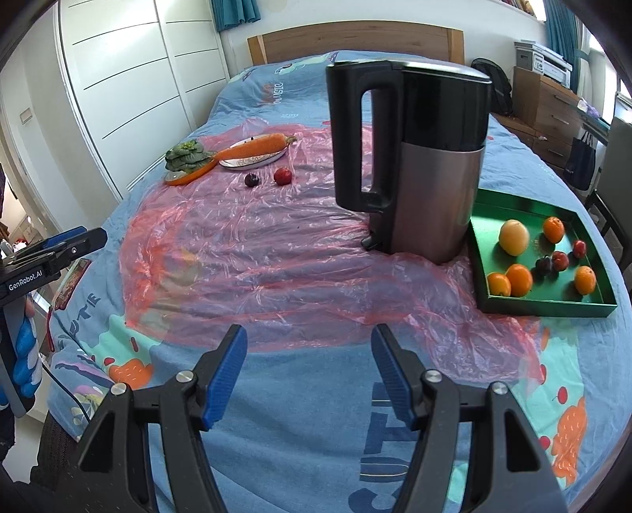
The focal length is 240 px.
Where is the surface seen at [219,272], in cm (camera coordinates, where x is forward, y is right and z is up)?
(32.2, -12.3, -1.1)

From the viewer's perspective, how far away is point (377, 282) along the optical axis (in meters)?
0.260

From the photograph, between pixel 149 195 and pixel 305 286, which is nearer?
pixel 305 286

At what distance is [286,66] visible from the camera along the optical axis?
106.3cm

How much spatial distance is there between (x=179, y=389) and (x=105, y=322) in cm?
39.7

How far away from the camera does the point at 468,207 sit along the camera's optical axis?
23.0 centimetres

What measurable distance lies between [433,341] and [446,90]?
22.8 centimetres

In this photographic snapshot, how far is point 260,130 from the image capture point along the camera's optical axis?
671 millimetres

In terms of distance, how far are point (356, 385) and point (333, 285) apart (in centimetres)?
11.5

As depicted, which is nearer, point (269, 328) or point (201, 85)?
point (269, 328)

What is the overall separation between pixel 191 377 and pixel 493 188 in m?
0.521

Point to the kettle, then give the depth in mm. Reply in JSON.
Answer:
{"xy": [410, 157], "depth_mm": 199}

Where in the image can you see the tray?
(549, 305)

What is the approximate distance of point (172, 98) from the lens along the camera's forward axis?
1.037 meters

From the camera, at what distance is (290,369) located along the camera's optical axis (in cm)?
22.4

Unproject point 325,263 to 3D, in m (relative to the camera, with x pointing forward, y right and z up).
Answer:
(0.296, 0.021, 0.002)

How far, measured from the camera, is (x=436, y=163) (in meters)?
0.190

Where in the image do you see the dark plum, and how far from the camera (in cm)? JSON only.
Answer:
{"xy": [251, 179], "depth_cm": 45.7}

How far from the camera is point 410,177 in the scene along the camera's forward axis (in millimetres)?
215

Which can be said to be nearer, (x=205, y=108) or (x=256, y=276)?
(x=256, y=276)
